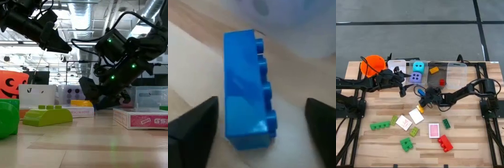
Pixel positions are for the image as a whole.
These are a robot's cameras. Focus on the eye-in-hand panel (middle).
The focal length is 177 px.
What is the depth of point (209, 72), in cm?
13.1
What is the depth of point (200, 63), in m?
0.14
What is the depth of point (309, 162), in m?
0.09
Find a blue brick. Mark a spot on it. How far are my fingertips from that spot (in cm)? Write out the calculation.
Where the fingertips would meet: pixel (263, 105), depth: about 10.9 cm
Blue brick: pixel (247, 87), depth: about 8.6 cm
Ahead = object depth - fingertip depth = 8.6 - 10.9 = -2.3 cm
Right of the fingertips: about -1.0 cm
Down from the fingertips: about -1.3 cm
Straight-line distance = sqrt(ahead^2 + right^2 + down^2) = sqrt((-2.3)^2 + (-1.0)^2 + (-1.3)^2) = 2.8 cm
